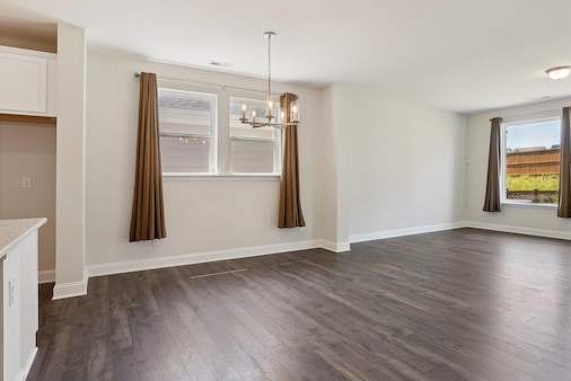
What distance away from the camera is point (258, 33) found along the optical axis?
3.58 metres

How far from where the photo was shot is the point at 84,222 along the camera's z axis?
374 cm

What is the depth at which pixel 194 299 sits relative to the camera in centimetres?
352

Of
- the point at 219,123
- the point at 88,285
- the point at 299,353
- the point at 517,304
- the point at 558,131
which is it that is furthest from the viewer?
the point at 558,131

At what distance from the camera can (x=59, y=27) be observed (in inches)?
139

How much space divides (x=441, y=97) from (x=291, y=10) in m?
4.59

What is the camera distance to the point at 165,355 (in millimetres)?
2436

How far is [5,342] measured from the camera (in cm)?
167

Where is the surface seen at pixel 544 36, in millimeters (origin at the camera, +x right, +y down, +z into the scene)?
(2964, -1761, 3440)

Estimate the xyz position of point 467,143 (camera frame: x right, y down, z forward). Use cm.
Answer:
(477, -122, 809)

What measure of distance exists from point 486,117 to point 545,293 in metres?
5.57

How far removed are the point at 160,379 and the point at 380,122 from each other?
588 centimetres

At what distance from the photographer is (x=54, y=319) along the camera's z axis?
3090mm

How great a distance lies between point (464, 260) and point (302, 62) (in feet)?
12.6

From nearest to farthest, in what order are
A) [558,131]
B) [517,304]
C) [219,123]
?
[517,304] → [219,123] → [558,131]

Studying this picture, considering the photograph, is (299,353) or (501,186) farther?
(501,186)

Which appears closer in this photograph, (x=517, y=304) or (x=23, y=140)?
(x=517, y=304)

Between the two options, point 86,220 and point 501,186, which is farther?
point 501,186

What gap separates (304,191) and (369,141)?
72.9 inches

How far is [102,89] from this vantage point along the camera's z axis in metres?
4.35

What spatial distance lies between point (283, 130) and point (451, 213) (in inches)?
200

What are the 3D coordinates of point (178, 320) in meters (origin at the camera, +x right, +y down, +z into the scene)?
(-0.94, 1.16, 3.01)

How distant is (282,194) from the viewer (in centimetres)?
544
